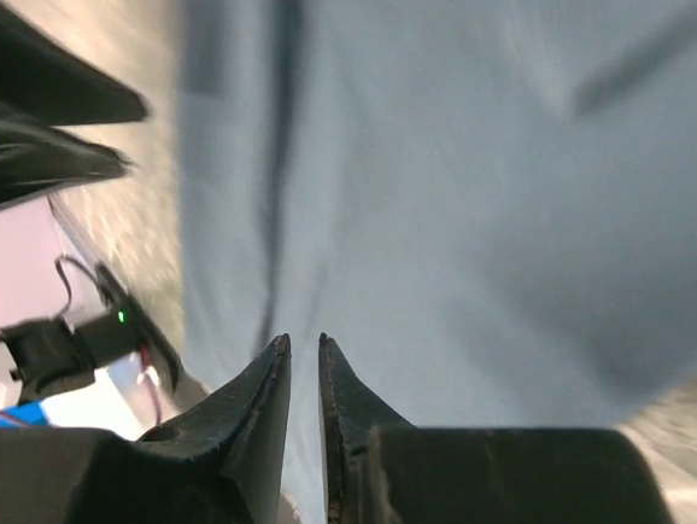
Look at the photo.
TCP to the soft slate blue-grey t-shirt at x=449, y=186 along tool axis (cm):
4.4
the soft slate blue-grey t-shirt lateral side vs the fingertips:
right
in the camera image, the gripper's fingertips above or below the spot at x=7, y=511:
above
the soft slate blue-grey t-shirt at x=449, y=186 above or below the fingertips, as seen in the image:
above
